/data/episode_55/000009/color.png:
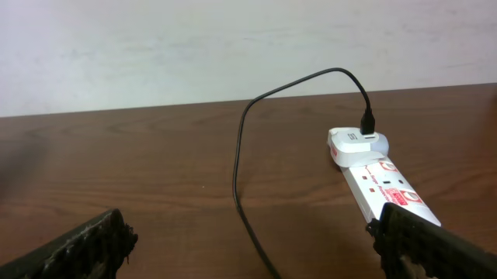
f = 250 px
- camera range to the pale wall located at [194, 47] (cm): 55.6
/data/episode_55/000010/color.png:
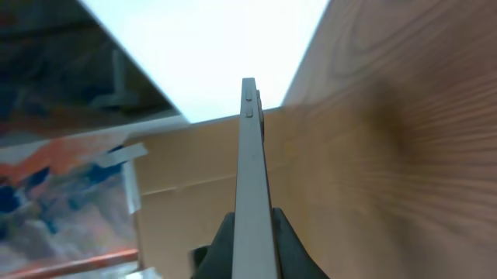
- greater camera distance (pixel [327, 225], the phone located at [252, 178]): pixel [327, 225]
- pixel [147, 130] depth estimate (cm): 96.1
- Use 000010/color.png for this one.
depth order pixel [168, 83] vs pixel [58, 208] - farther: pixel [58, 208]
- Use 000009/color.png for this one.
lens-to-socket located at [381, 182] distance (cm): 30.4
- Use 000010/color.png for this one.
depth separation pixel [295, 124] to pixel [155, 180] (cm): 12.4
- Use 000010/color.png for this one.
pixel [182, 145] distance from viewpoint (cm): 95.1
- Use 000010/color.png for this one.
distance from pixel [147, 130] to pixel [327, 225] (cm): 70.9
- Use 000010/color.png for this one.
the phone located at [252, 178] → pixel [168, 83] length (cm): 55.3
